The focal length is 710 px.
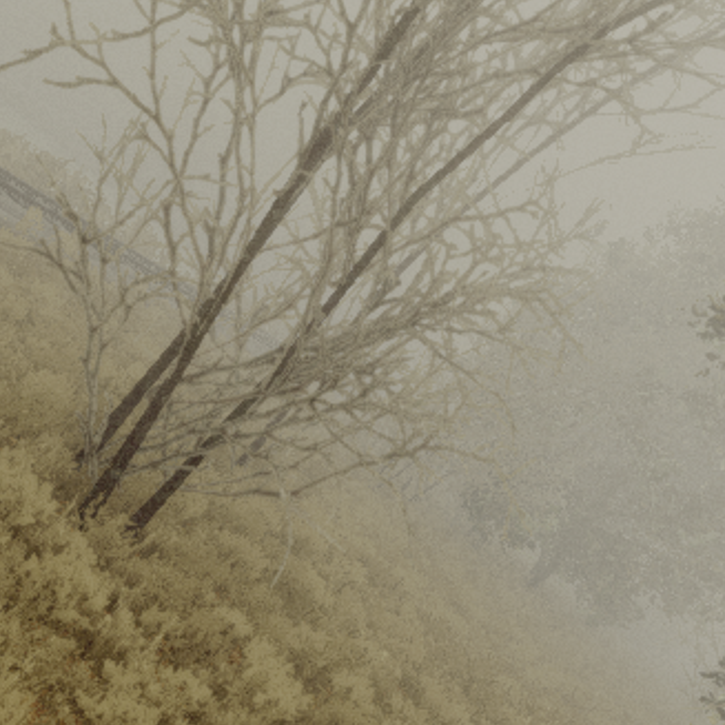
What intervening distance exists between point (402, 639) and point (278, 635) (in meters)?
4.07

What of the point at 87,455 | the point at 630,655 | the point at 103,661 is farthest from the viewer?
the point at 630,655

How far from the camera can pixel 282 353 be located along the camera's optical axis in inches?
305

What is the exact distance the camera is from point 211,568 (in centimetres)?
754

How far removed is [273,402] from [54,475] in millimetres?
12250

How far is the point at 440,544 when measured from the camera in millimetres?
20903

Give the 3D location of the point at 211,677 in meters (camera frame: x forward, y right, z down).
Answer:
(6.21, -1.30, 2.74)

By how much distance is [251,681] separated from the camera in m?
6.24

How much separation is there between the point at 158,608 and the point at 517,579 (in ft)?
68.0

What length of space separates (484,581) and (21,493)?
17443mm

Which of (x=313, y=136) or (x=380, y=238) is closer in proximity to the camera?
(x=313, y=136)

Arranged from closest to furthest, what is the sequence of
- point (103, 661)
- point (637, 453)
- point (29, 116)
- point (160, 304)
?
point (103, 661) → point (160, 304) → point (637, 453) → point (29, 116)

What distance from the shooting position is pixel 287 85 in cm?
702

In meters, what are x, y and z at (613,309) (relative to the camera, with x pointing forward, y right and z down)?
(24.72, 8.87, -1.86)

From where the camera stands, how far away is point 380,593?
12576 mm

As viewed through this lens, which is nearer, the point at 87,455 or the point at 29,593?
the point at 29,593

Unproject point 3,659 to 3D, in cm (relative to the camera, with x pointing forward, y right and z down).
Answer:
(446, -222, 184)

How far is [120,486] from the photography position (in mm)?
7238

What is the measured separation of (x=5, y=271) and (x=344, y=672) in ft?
28.1

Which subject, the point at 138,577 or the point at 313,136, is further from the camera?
the point at 138,577

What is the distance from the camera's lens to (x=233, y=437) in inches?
287

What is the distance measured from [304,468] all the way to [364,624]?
6.91m
